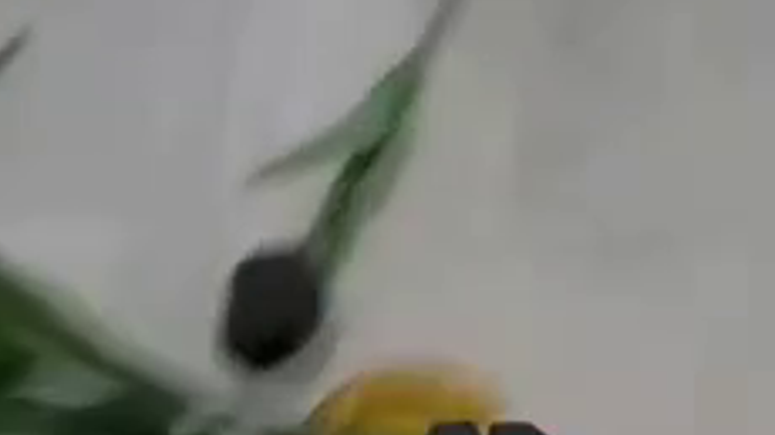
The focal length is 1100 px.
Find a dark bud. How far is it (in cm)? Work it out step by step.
Position in the image: (277, 288)
Edges: (272, 251), (272, 365)
Span in pixels = 365 − 251 = 114 px
True span ≈ 4.1 cm
Depth = focal length × true span / span in pixels = 1100 × 4.1 / 114 = 39.6 cm
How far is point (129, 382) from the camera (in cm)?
38.9
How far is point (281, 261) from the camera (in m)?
0.397
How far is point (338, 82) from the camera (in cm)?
45.1
